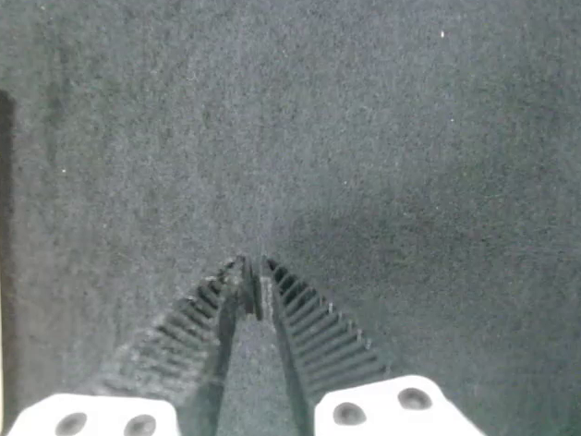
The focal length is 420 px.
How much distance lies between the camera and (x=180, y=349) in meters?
0.090

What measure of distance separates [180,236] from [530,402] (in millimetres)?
137

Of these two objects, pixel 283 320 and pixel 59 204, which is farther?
pixel 59 204

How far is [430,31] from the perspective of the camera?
14.0 cm

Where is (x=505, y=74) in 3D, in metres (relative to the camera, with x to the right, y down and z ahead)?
(0.072, -0.048, 0.142)

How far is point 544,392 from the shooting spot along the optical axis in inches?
5.95

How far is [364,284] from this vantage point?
0.146 m

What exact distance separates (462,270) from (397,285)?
0.023 metres

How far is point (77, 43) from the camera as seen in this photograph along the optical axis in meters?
0.137

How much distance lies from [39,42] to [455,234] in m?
0.154

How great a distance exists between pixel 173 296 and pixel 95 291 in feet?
0.087

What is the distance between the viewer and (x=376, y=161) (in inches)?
5.63

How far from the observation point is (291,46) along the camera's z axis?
13.9 cm

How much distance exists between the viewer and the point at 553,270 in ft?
0.485

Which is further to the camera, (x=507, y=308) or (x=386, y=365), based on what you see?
(x=507, y=308)

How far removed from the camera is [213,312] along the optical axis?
0.102 metres

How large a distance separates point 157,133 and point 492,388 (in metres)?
0.146

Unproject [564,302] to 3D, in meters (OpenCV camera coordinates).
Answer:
(0.096, 0.030, 0.149)

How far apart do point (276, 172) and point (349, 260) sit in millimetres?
40

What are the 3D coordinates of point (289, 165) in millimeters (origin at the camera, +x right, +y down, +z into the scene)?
(0, -18, 142)
